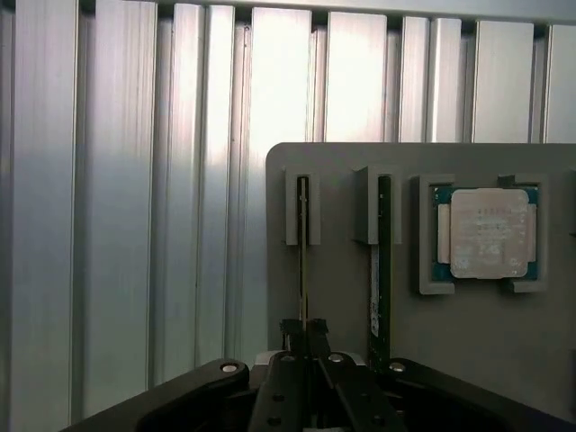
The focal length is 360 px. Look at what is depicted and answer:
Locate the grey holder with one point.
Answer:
(342,297)

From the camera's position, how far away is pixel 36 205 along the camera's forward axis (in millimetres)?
181

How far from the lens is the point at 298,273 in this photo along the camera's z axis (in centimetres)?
17.4

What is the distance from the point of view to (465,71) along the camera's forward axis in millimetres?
189

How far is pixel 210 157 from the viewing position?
18.4cm

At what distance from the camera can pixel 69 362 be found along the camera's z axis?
18.2cm

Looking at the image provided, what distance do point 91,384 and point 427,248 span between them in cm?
18.4

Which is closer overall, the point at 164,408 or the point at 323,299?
the point at 164,408

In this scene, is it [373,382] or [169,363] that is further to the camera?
[169,363]

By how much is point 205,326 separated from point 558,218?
19.2 centimetres

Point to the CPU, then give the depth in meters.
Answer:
[486, 232], 0.167 meters

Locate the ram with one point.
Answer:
[302,251]

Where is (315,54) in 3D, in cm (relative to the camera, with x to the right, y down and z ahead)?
(1.5, -8.7, 18.5)

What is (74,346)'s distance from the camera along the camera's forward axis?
0.598ft

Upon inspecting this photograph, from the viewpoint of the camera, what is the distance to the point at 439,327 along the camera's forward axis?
0.591 ft

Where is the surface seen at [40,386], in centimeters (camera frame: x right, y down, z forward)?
(-12.8, 8.6, 18.2)

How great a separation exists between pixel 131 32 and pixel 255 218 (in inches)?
4.53

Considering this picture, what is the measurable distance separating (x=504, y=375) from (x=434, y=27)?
187 millimetres

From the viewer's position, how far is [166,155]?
0.18m

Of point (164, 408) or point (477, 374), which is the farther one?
point (477, 374)
